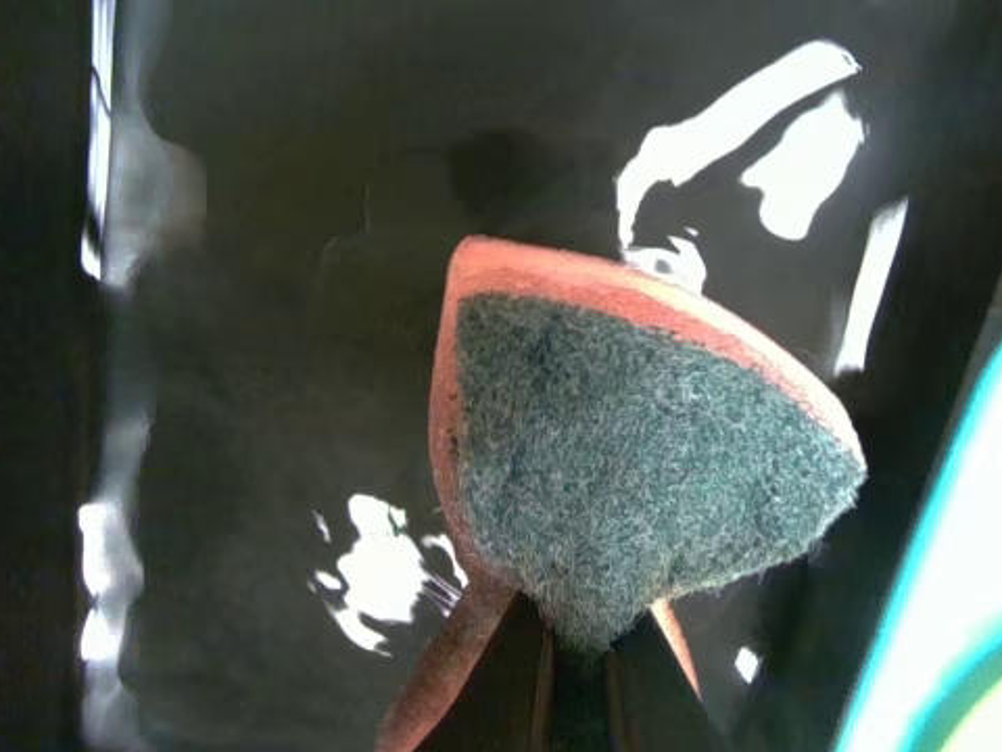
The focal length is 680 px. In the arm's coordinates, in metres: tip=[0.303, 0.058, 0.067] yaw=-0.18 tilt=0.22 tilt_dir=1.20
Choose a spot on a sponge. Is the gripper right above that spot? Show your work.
Sponge: at (650, 466)
Spot straight below the gripper: (569, 617)
Offset right in the picture ≈ 0.009 m
Offset up in the picture ≈ 0.026 m
Picture right, in the arm's axes = (cos(yaw), sin(yaw)) = (cos(-0.18), sin(-0.18)) = (0.984, -0.179)
Picture up, in the arm's axes = (-sin(yaw), cos(yaw)) = (0.179, 0.984)
Move = offset right × picture right + offset up × picture up = 0.009 × (0.984, -0.179) + 0.026 × (0.179, 0.984) = (0.014, 0.024) m
Goal = tip + move = (0.303, 0.058) + (0.014, 0.024) = (0.317, 0.082) m
Distance to move = √(0.014² + 0.024²) = 0.028 m
Lined up (within 0.02 m)? 0.028 ≥ 0.02, so no
